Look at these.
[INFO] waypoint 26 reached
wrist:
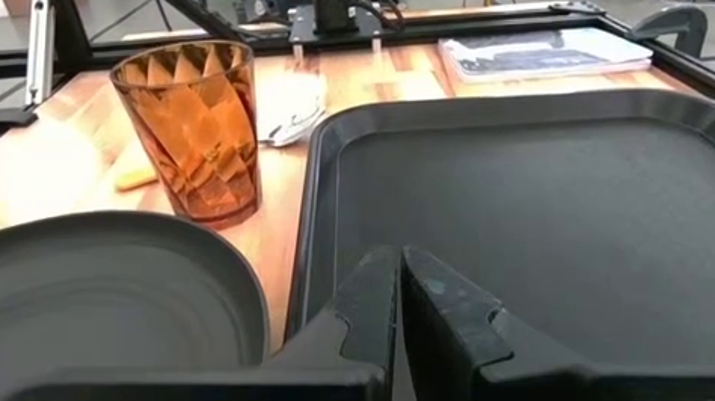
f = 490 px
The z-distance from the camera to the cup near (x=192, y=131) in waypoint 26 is 30.1 cm.
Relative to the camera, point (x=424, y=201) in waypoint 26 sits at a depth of 35.4 cm.
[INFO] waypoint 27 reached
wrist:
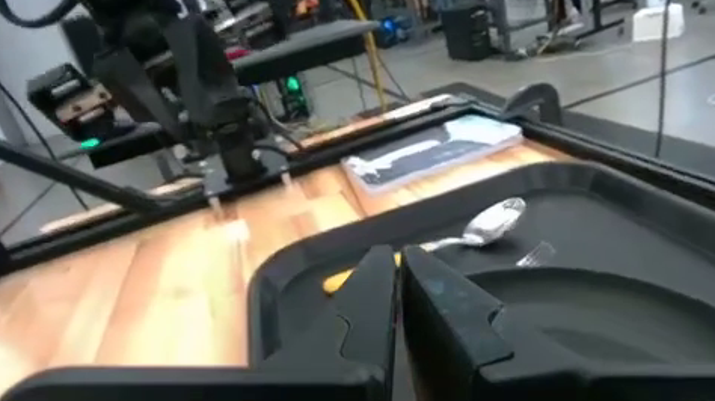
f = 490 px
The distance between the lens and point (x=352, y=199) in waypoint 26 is 36.1 cm.
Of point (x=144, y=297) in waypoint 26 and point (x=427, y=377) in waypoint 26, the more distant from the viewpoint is point (x=144, y=297) in waypoint 26.
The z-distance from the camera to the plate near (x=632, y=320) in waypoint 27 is 31.5 cm.
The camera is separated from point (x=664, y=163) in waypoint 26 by 38.0 cm.
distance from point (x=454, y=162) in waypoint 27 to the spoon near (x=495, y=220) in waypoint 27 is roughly 18.5 cm
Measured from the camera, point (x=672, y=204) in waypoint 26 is 33.8 cm away.
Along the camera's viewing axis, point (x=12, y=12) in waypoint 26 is 451.2 cm out.
